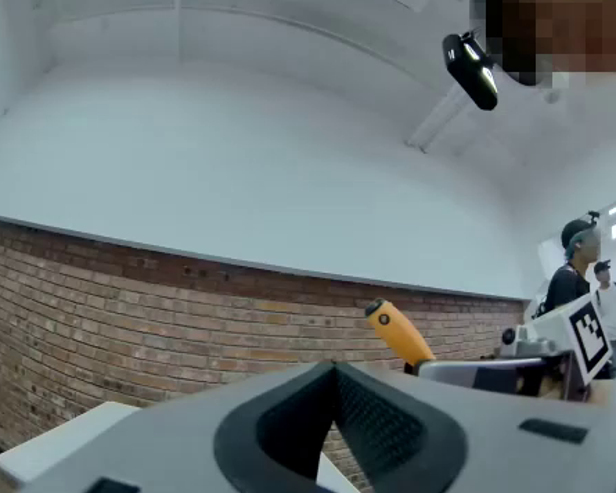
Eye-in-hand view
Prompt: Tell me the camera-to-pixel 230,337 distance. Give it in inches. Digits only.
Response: 36.1

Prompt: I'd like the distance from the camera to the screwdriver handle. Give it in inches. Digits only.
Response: 5.7

